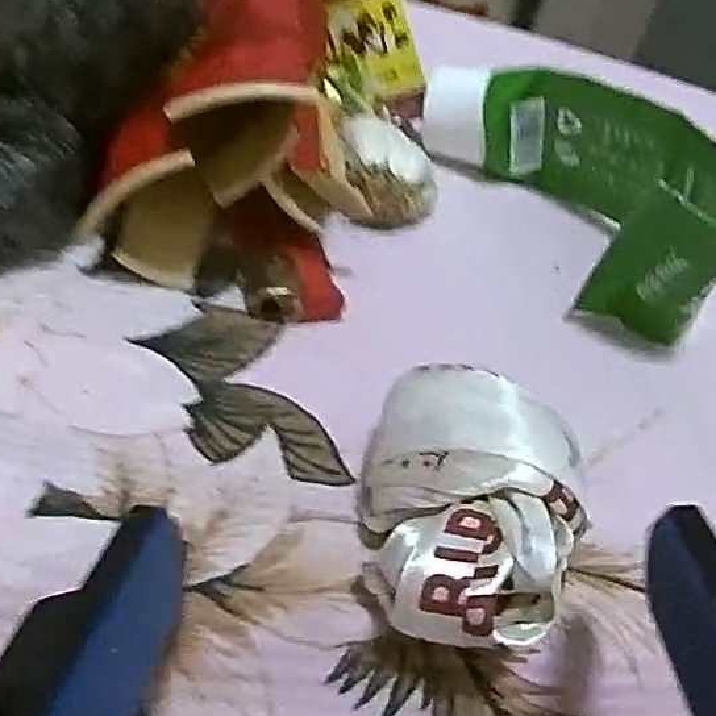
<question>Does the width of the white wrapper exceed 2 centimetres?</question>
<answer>Yes</answer>
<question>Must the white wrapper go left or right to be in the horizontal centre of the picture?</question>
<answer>Left</answer>
